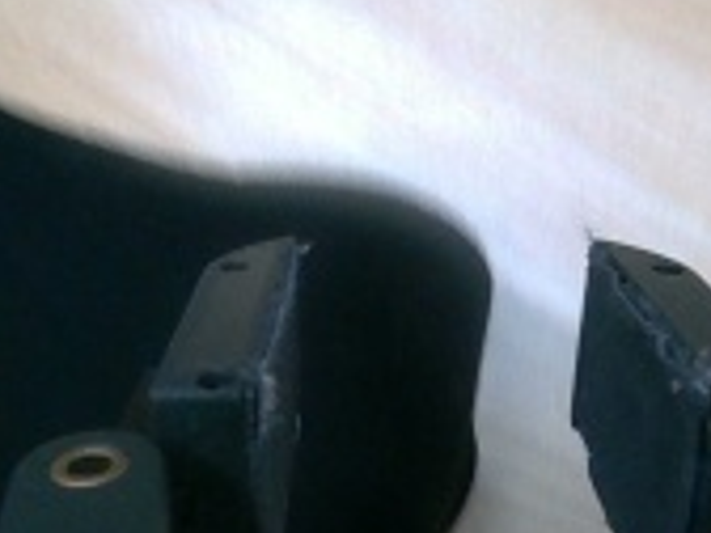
### Give me the depth of pixel x=222, y=167.
A: 32.6 cm B: 18.6 cm C: 57.1 cm D: 100.1 cm
B

### Given pixel x=374, y=103 and pixel x=446, y=458, return the one closer to the camera.
A: pixel x=374, y=103 B: pixel x=446, y=458
B

### In the actual world, pixel x=234, y=69 is how far from pixel x=222, y=167?
A: 2.5 cm B: 0.7 cm C: 1.3 cm
A

